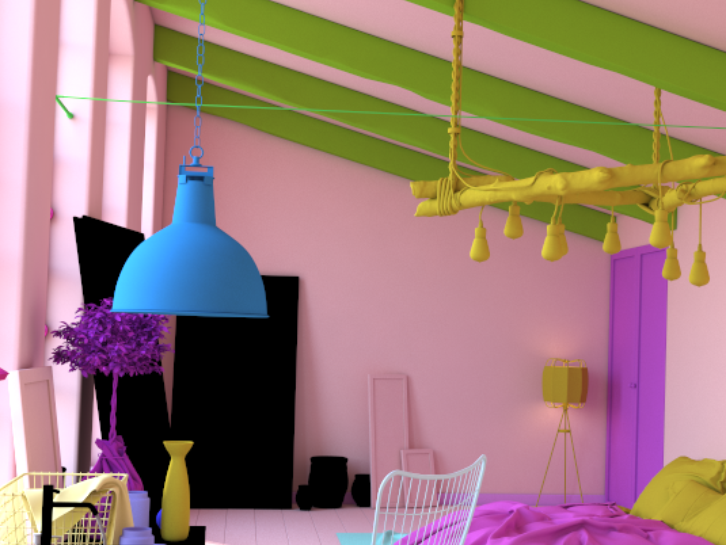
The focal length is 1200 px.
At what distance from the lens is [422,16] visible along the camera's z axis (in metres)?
7.51

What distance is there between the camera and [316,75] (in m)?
9.97

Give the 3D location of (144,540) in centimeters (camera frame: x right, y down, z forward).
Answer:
(-69, 85, 386)

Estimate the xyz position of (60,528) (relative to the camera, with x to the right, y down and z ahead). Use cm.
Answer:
(-94, 80, 382)

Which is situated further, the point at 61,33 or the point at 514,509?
the point at 514,509

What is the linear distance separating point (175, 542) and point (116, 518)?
878 millimetres

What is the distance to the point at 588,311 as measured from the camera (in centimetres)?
1210

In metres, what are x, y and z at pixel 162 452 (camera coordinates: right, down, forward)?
(-1.14, 1.02, 6.93)

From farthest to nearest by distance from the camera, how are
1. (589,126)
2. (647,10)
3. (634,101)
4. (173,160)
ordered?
(173,160), (589,126), (634,101), (647,10)

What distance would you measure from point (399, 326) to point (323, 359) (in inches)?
32.2

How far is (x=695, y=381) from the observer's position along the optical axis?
383 inches

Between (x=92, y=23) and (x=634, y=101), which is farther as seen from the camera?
(x=634, y=101)

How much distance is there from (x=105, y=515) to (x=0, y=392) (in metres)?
0.61

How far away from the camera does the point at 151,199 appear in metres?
10.7

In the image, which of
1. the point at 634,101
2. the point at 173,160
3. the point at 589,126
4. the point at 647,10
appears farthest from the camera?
the point at 173,160

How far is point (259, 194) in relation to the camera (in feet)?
38.8

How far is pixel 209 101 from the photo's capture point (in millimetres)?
11693

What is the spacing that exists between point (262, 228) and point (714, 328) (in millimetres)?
4571

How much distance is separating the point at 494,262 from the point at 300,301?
1978mm

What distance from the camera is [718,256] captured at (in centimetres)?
934

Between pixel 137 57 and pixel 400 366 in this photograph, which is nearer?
pixel 137 57

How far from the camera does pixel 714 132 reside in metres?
7.99

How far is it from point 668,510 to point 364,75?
3714 millimetres
